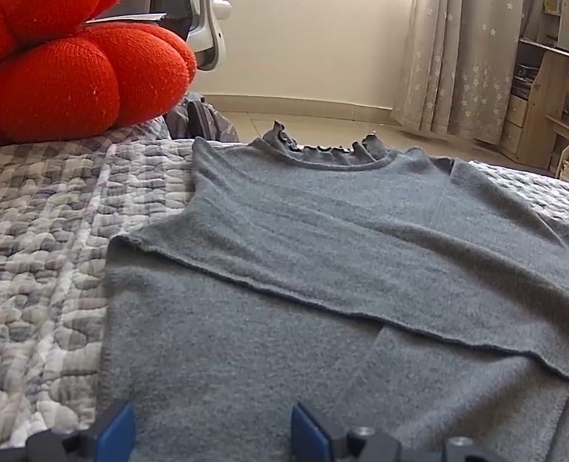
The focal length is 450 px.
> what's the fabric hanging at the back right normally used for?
It's a curtain, normally used to cover a window and block light.
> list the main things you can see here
A grey top, a checked quilt, a puffy red plush object, part of a chair, a curtain and a wooden unit with drawers.
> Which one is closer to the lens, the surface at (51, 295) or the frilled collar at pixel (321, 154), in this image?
the surface at (51, 295)
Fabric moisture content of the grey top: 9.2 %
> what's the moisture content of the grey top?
9.2 %
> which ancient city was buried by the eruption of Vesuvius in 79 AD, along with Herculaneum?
Pompeii
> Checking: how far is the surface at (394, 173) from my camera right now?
about 423 millimeters
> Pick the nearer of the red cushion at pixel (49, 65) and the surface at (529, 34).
the red cushion at pixel (49, 65)
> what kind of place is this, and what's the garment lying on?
It's a room in a home, and the garment is lying on a quilted checked cover.
